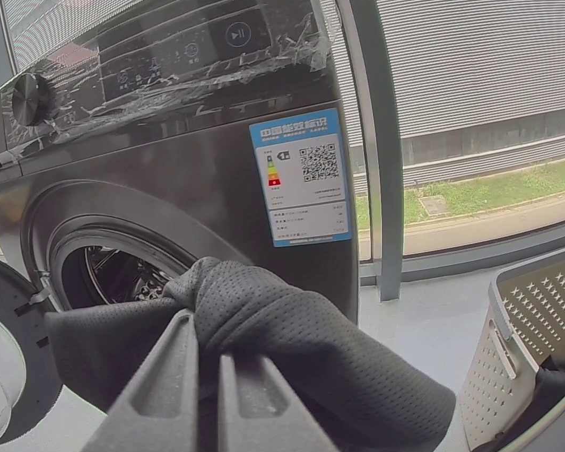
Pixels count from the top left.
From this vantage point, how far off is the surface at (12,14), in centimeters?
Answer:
63.0
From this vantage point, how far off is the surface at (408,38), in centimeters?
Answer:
69.0
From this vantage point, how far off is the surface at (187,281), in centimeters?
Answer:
9.6
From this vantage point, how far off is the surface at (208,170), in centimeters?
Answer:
22.3
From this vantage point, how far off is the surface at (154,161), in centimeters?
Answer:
22.2
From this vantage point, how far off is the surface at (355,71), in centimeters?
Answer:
67.7
